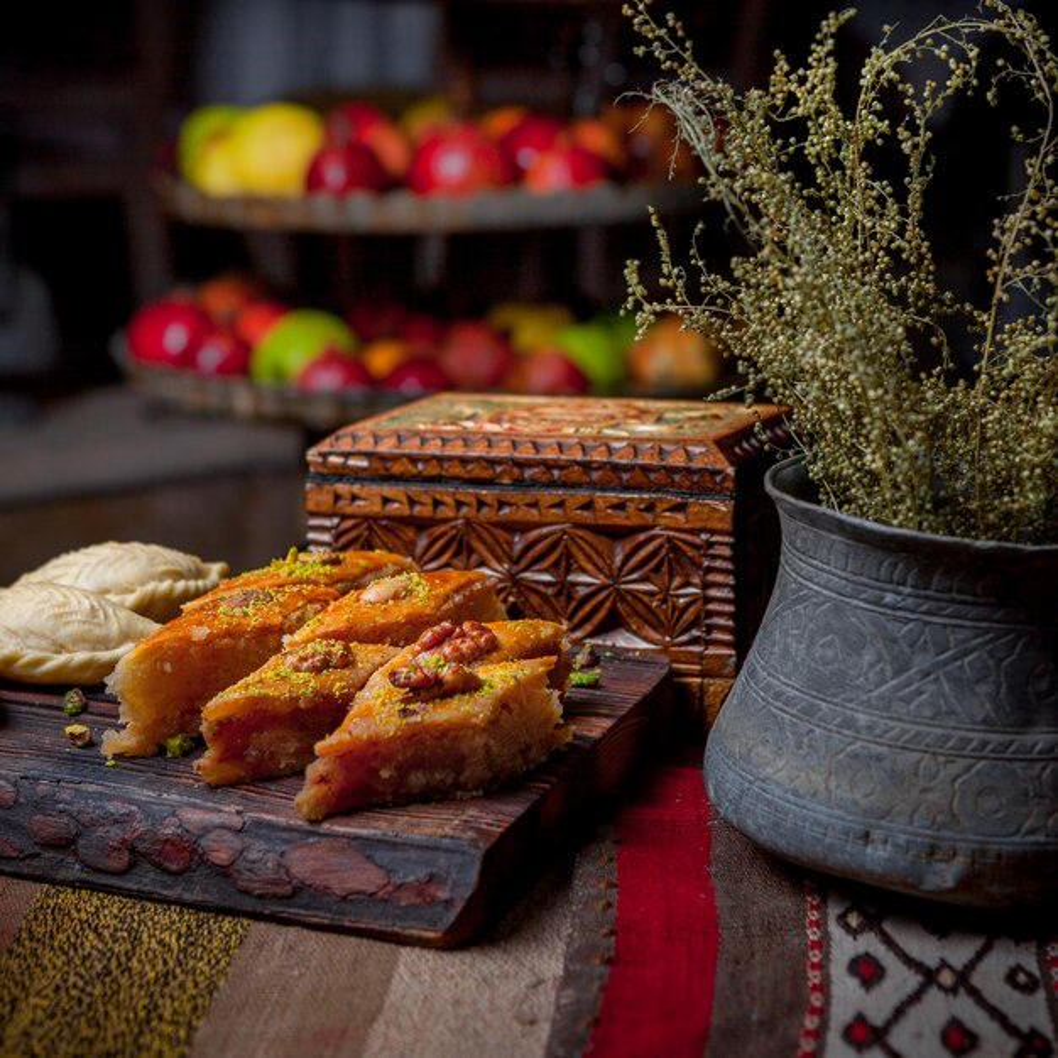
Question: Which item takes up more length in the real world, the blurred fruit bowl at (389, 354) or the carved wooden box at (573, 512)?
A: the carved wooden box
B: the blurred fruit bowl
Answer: B

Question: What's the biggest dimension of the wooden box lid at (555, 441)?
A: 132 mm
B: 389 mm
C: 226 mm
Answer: C

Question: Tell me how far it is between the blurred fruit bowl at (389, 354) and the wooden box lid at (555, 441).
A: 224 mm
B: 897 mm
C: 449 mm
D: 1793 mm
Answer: C

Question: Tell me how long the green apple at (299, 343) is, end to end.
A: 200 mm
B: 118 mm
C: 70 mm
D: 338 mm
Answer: C

